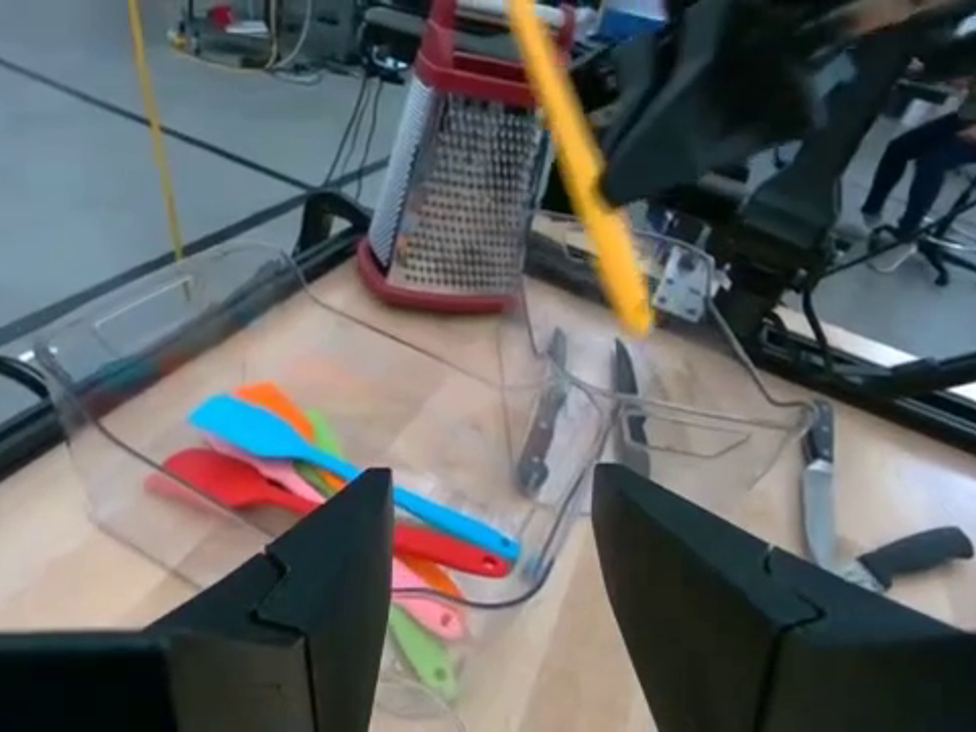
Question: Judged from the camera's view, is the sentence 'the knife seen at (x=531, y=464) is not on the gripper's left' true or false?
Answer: True.

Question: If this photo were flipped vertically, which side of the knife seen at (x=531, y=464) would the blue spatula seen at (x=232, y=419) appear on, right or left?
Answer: Left.

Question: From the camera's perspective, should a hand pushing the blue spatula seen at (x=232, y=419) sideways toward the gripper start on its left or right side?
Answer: Left.

